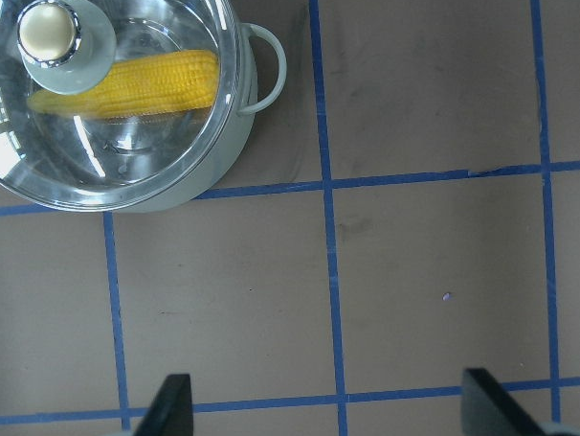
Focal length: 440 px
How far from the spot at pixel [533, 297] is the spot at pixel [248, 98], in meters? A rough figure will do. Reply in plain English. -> Roughly 0.37 m in a straight line.
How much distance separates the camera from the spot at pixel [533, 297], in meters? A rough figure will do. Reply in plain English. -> Approximately 0.48 m.
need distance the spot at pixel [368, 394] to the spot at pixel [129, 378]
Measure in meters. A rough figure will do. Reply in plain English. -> It's about 0.27 m.
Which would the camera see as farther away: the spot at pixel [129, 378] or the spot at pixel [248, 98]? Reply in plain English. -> Farther: the spot at pixel [129, 378]
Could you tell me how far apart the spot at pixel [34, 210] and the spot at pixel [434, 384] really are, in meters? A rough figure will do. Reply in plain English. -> They're about 0.48 m apart.
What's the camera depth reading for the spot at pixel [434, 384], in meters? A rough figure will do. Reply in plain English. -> It's about 0.49 m away.
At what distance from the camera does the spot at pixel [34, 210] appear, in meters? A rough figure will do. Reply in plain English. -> The camera is 0.49 m from the spot at pixel [34, 210].
